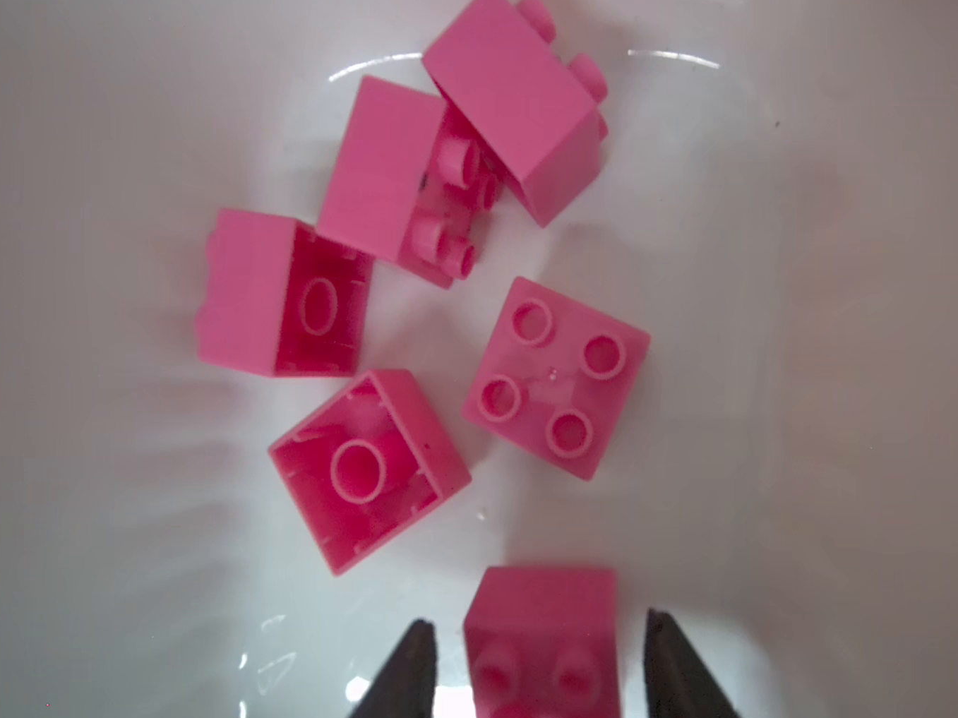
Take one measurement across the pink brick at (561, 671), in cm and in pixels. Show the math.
True size ≈ 2.7 cm
Opposite edges: (469, 675), (617, 669)
Apparent size = √((617 - 469)² + (675 - 669)²) = 148 px
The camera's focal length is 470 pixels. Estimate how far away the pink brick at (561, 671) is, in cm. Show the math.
Depth = focal length · true size / apparent size = 470 · 2.7 / 148 = 8.6 cm
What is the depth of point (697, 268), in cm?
11.2
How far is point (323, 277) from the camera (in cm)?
11.0
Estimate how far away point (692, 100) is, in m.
0.109
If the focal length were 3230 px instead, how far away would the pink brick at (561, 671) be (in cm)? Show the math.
Depth = focal length · true size / apparent size = 3230 · 2.7 / 148 = 58.9 cm
